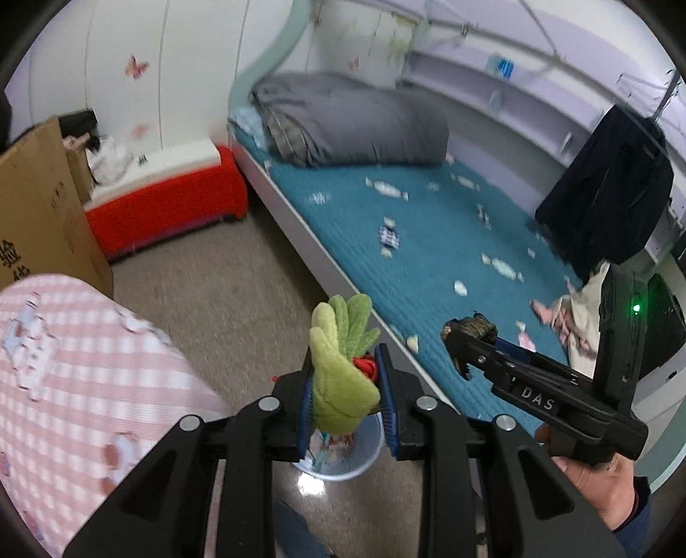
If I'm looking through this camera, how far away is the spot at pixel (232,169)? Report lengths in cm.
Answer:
102.0 cm
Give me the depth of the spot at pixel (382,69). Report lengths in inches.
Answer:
50.6 in
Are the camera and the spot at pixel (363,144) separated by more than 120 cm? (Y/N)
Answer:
N
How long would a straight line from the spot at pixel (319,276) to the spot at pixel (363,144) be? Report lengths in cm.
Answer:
55.6 cm
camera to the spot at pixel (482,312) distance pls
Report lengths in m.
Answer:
0.614 m
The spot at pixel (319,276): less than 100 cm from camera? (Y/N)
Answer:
Y
